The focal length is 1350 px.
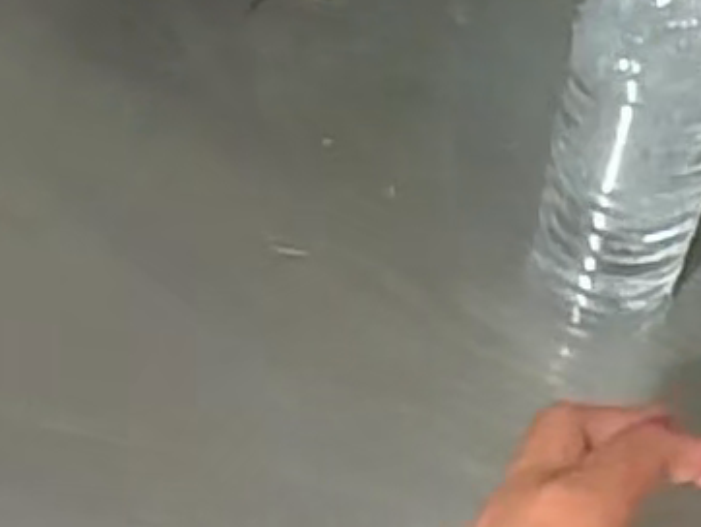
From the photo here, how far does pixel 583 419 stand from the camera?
0.402 m

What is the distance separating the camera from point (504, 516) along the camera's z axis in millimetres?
361

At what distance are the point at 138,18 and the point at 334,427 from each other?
0.779 feet

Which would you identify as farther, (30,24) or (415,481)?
(30,24)

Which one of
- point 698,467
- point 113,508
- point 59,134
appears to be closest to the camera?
point 698,467

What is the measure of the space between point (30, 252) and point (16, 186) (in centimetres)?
3.6

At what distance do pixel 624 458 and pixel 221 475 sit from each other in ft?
0.779

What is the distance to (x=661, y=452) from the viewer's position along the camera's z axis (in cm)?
37.9

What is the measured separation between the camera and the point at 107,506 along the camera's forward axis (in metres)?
0.549

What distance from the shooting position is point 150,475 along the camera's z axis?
1.833 feet

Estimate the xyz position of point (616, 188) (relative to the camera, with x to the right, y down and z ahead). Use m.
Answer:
(0.101, -0.028, 0.511)

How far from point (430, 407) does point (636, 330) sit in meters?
0.093

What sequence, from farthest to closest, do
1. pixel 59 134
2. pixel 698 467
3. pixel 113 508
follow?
pixel 59 134 → pixel 113 508 → pixel 698 467

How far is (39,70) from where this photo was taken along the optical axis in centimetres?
65.7

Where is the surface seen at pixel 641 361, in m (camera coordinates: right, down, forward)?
(0.124, 0.041, 0.570)

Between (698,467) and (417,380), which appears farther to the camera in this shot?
(417,380)

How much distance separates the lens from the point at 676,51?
440 mm

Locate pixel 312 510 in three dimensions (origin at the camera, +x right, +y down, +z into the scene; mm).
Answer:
(-16, 102, 555)

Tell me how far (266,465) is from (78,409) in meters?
0.084

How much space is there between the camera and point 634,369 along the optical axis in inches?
22.51

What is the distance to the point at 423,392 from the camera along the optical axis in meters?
0.579

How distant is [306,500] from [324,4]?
0.256 meters

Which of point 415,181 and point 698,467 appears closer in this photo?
point 698,467
